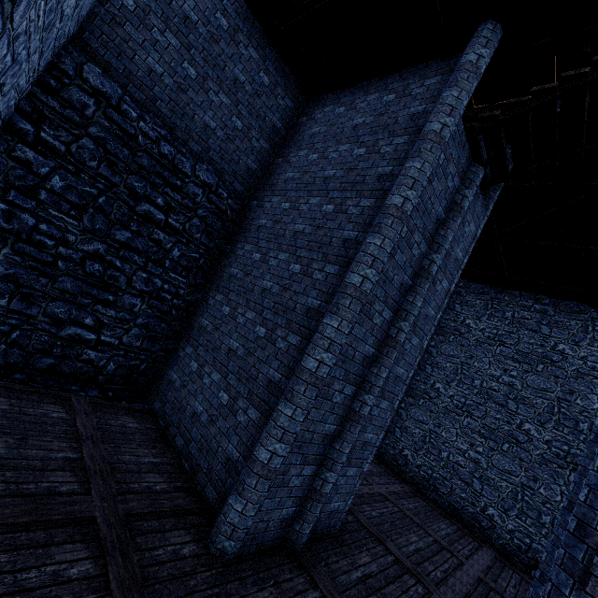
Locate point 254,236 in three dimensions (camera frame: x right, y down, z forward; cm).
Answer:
(-116, -163, 782)

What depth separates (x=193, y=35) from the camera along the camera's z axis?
22.5 feet

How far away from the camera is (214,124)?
25.1 ft

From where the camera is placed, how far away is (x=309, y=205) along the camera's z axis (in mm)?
6938

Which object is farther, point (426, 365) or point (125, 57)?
point (426, 365)

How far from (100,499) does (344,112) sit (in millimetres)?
9220

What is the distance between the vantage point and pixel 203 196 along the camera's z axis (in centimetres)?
766

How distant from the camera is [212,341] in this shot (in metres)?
7.00

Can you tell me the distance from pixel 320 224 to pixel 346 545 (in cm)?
667

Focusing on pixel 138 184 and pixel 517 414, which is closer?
pixel 138 184

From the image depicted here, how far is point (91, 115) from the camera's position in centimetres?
571

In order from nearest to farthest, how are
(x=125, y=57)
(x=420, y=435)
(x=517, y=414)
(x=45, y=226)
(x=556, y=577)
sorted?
(x=556, y=577), (x=45, y=226), (x=125, y=57), (x=517, y=414), (x=420, y=435)

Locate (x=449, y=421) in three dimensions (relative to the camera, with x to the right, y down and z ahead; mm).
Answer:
(6675, 5435, 13227)

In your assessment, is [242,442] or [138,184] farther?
[138,184]

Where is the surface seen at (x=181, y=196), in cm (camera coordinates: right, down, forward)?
(-285, -248, 726)

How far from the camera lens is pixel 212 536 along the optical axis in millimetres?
4340

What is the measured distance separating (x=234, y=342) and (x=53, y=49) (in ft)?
19.0

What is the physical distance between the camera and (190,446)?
5.97 m

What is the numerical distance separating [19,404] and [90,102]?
5.58 meters

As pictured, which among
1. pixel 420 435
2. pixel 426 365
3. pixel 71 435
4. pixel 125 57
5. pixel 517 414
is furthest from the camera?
pixel 426 365

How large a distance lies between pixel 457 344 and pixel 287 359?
12.0 meters

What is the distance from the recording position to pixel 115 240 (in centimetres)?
648

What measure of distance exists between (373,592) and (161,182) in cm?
912
